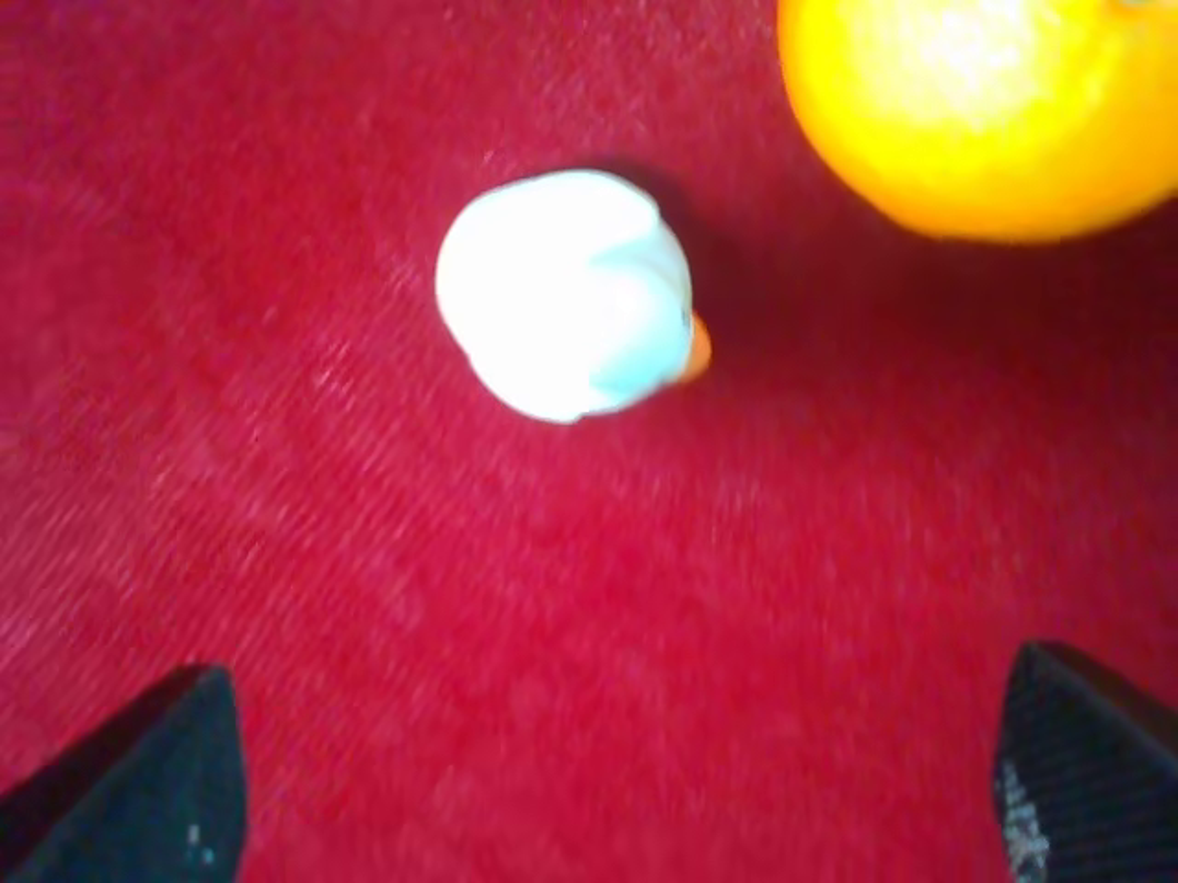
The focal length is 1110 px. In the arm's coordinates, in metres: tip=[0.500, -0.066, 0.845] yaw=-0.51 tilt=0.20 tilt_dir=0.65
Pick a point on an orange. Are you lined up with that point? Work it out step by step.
Orange: pixel (1007, 120)
Spot straight below the gripper: (569, 471)
Gap right in the picture ~ 0.059 m
Gap up in the picture ~ 0.066 m
Picture right, in the arm's axes = (cos(yaw), sin(yaw)) = (cos(-0.51), sin(-0.51)) = (0.873, -0.488)
Picture up, in the arm's axes = (-sin(yaw), cos(yaw)) = (0.488, 0.873)
Move = gap right * picture right + gap up * picture up = 0.059 * (0.873, -0.488) + 0.066 * (0.488, 0.873) = (0.084, 0.029) m
Goal = tip + move = (0.500, -0.066) + (0.084, 0.029) = (0.584, -0.037) m
Distance to move = sqrt(0.084**2 + 0.029**2) = 0.089 m
Lined up (within 0.02 m)? 0.089 >= 0.02, so no
